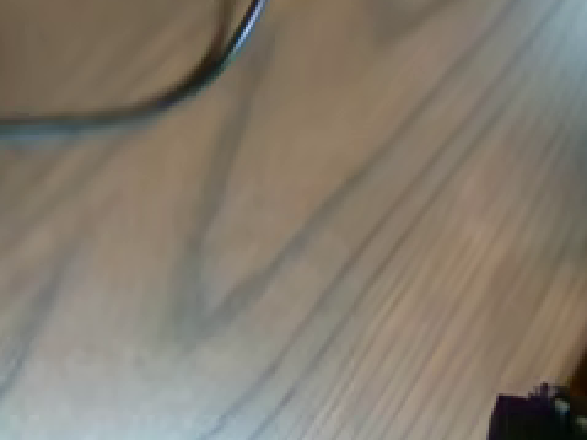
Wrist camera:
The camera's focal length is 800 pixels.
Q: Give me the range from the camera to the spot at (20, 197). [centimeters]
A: 23.5 cm.
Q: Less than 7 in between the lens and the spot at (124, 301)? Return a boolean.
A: False
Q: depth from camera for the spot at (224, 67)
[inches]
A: 10.8 in.
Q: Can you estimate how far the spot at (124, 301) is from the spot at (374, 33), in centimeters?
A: 14.4 cm.
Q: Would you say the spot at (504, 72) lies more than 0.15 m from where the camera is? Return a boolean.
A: True
